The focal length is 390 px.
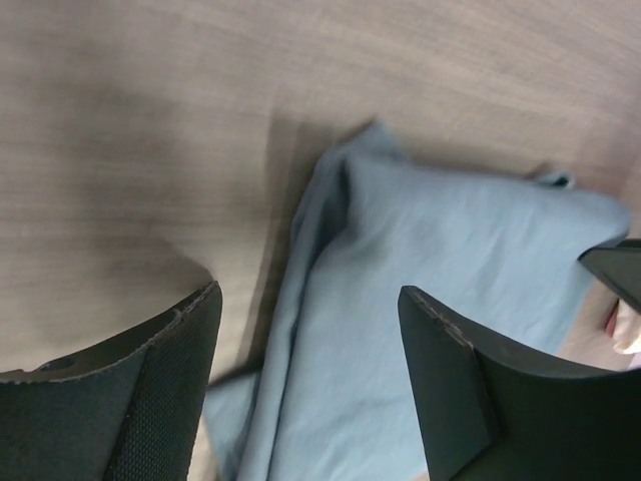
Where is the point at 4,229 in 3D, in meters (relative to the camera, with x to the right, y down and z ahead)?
(-0.088, -0.004, 0.107)

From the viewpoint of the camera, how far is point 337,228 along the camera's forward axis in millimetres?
149

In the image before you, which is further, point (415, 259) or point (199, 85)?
point (415, 259)

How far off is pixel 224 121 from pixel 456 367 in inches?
3.95

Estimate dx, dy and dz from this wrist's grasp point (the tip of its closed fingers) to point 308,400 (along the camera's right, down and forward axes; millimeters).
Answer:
(-2, 52, 27)

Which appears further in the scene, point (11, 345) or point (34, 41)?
point (11, 345)

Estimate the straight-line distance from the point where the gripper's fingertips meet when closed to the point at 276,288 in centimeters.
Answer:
2.4

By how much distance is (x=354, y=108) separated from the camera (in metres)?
0.154

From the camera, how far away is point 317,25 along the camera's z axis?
0.133 meters

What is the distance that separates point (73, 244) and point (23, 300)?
0.022 metres

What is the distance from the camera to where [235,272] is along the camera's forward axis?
15.3 centimetres

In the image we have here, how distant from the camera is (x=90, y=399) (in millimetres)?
60

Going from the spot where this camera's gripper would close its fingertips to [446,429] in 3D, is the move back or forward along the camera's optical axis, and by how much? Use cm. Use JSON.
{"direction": "back", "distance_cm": 5.4}

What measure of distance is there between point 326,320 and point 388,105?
3.62 inches

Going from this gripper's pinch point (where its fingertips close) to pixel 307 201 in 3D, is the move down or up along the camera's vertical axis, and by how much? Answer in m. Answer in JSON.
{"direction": "up", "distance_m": 0.034}

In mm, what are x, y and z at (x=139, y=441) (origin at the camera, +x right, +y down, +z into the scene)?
(-36, 39, 77)

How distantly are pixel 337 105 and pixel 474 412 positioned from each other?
11.4 cm

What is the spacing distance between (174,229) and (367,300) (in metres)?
0.083

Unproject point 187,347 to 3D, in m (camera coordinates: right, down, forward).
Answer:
(-0.036, 0.028, 0.106)

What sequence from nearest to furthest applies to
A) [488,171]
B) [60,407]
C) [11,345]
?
1. [60,407]
2. [11,345]
3. [488,171]

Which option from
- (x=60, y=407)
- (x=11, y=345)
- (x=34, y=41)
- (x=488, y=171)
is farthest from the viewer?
(x=488, y=171)

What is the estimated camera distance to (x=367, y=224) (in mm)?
139

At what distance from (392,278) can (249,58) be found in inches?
3.97

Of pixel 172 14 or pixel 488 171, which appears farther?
pixel 488 171

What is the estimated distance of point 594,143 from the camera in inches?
10.68

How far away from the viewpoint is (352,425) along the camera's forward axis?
0.649ft

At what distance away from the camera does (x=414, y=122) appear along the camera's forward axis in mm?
174
